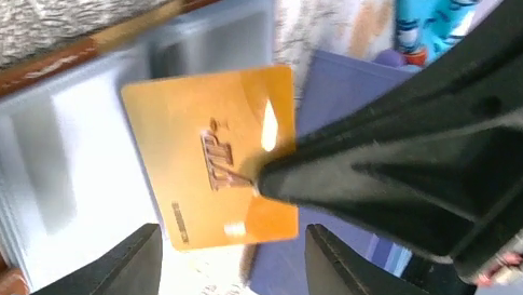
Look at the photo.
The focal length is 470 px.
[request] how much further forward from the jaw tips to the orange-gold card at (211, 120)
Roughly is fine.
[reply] Approximately 3 cm
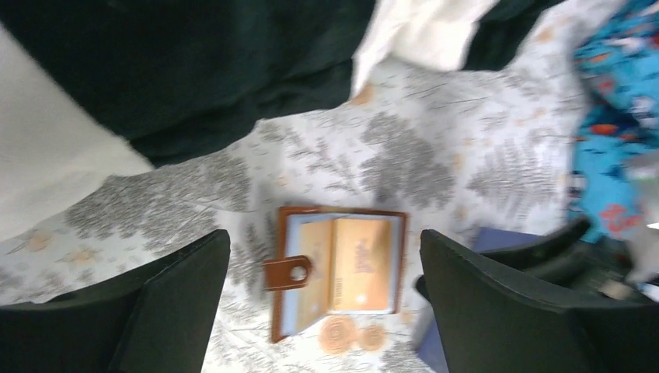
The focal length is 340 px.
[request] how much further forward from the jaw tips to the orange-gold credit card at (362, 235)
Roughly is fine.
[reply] Approximately 9 cm
